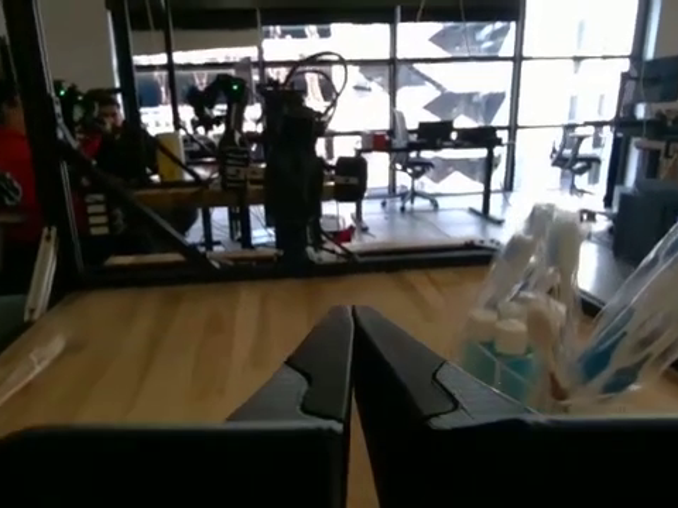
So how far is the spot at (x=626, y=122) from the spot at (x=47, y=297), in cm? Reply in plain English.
The distance separating the spot at (x=626, y=122) and the spot at (x=47, y=297) is roughly 409 cm.
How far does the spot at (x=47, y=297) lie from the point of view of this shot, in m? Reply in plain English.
The distance between the lens and the spot at (x=47, y=297) is 0.63 m.
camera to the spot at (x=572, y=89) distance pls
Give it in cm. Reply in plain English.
The spot at (x=572, y=89) has a depth from the camera of 452 cm.
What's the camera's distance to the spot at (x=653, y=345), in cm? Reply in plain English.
Measured from the camera, the spot at (x=653, y=345) is 27 cm away.
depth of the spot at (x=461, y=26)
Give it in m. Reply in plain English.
Along the camera's viewing axis, the spot at (x=461, y=26) is 4.39 m out.
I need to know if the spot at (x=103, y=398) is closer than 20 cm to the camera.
no
